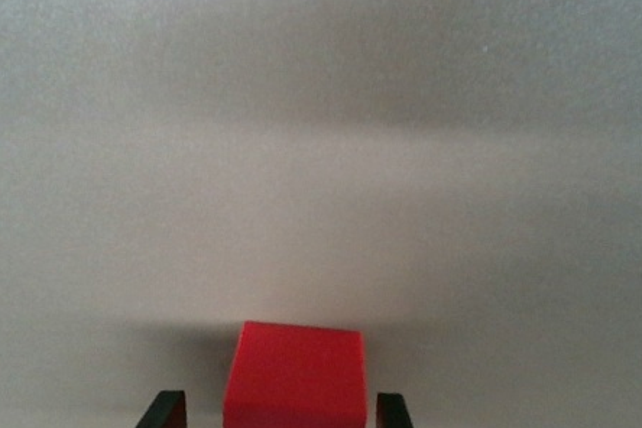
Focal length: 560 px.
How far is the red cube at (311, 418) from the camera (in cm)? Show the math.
Real size ≈ 3.4 cm
Endpoints: (223, 410), (365, 423)
Size in pixels = √((365 - 223)² + (423 - 410)²) = 143 px
Distance from the camera = focal length · real size / size in pixels = 560 · 3.4 / 143 = 13.3 cm
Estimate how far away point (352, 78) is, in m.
0.133
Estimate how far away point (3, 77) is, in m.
0.136
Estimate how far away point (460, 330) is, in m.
0.159
